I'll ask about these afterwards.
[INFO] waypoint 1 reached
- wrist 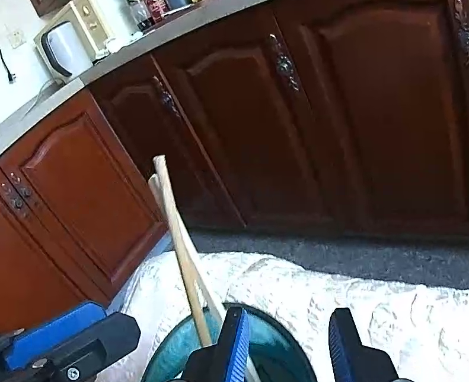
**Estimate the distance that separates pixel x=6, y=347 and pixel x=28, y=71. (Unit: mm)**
1734 millimetres.

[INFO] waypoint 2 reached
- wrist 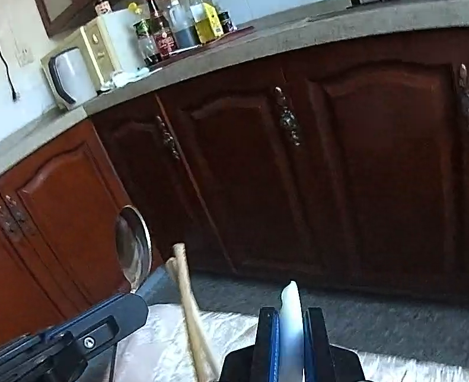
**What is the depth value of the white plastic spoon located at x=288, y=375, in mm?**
102 millimetres.

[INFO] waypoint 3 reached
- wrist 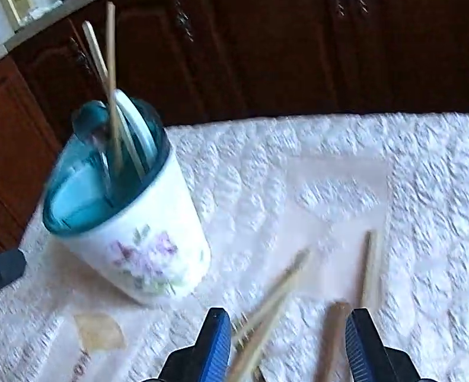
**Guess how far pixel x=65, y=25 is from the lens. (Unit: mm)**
989 millimetres.

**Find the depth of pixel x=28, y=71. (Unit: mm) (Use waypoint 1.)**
1486 millimetres.

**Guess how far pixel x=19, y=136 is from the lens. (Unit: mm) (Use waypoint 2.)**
1277 millimetres.

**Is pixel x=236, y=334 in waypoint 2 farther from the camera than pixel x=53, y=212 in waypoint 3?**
Yes.

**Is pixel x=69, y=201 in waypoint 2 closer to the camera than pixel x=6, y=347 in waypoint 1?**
No.

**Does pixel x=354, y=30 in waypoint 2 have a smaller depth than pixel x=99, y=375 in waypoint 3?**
No.

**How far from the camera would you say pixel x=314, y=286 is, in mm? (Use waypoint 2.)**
1098 millimetres.

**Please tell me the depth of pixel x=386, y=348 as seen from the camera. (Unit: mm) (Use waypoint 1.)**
226 millimetres.

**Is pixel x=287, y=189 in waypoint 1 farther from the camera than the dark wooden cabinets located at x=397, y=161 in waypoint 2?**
Yes.

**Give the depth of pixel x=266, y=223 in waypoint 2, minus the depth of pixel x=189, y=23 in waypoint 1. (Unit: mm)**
231 millimetres.

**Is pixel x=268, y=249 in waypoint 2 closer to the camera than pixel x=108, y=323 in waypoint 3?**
No.

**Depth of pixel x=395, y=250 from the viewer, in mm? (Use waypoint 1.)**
977 millimetres.

